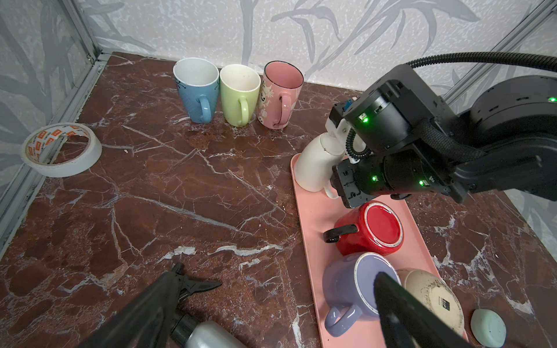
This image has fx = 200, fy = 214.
Input: If the true camera distance of the handle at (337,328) were mistakenly recorded as the distance of the pink mug at (283,77), would the recorded value for the pink mug at (283,77) be too high or too low?
Output: Too low.
Input: If you numbered the green mug at (240,80) and the handle from left to right, which would get number 1: the handle or the green mug at (240,80)?
Output: The green mug.
Input: To increase the gap between the handle and the blue mug at (196,73) by moving only the handle, do I sweep it right or left in the image?
Output: Right.
Input: Suppose the image were accidentally flipped horizontally. Would the pink mug at (283,77) then show up to the left or right of the blue mug at (196,73)?
Output: Left.
Input: Cropping away the upper part of the picture bit by bit, which of the blue mug at (196,73) or the handle is the last to remain?
Output: The handle.
